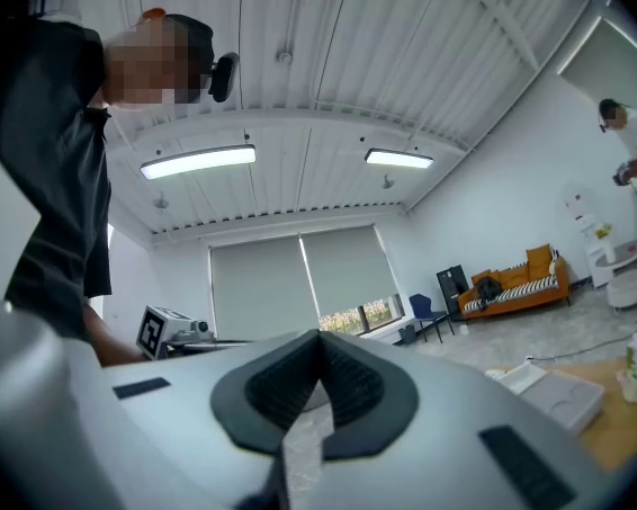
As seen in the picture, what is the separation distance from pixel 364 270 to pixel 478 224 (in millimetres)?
2455

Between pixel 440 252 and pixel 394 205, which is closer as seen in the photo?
pixel 440 252

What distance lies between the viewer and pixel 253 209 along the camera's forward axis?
290.0 cm

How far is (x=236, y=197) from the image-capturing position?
247.2cm

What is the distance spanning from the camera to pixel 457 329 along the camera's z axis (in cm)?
233.4

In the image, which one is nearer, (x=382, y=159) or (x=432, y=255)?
(x=382, y=159)

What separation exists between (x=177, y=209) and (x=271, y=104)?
2.17 meters

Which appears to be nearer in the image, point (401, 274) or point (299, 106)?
point (299, 106)

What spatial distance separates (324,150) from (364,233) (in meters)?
2.16

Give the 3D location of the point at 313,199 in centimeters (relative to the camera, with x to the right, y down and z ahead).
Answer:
(-9.9, -102.8, 306.6)

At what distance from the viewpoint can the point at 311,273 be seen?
10.588 ft

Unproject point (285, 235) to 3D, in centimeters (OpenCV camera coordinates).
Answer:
(-66.2, -37.9, 332.7)

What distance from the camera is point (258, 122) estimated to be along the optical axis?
1.35 meters

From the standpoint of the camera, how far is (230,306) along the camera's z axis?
2729 millimetres

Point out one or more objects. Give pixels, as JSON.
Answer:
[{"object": "container", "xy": [558, 395]}]

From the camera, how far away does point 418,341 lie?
266.5 cm

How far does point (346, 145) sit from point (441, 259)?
10.526 ft

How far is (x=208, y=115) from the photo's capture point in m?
1.19
